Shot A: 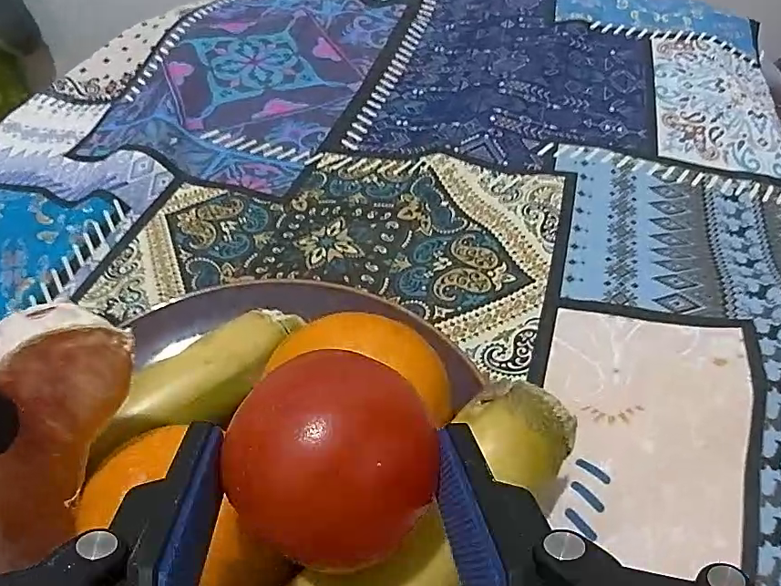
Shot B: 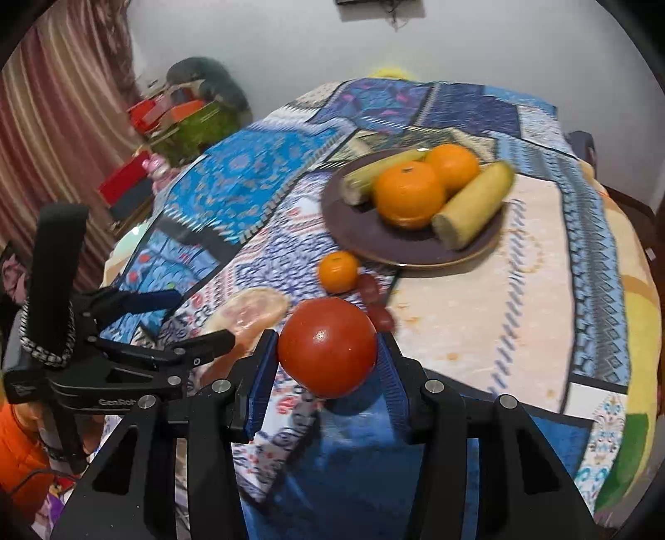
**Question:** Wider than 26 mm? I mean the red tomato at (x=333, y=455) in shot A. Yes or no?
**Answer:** Yes.

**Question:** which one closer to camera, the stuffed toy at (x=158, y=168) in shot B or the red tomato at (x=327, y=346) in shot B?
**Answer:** The red tomato.

